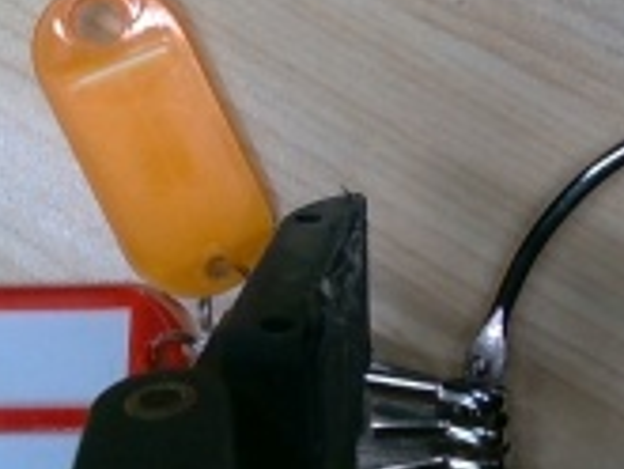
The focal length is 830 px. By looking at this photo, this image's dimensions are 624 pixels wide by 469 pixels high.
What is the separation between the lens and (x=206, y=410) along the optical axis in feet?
0.231

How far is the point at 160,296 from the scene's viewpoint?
131 millimetres

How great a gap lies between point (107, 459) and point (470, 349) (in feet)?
0.219

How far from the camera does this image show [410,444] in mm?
121

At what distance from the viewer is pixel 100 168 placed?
4.90 inches

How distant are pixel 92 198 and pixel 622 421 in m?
0.087

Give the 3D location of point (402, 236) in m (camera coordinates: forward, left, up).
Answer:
(0.123, -0.014, 0.000)

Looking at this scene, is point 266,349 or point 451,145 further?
point 451,145

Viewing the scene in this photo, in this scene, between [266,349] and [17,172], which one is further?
[17,172]

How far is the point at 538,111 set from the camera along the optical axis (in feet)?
0.383

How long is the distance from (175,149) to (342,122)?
0.95 inches

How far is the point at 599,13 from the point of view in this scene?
113mm

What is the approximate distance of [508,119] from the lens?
4.63 inches

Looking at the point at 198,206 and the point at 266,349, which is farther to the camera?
the point at 198,206

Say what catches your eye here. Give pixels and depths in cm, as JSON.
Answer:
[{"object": "orange tag", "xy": [153, 138], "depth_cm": 12.3}]

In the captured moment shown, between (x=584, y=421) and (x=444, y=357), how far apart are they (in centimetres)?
2.3

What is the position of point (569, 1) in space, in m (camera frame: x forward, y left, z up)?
(0.114, -0.037, 0.034)

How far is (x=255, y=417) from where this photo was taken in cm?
7.4
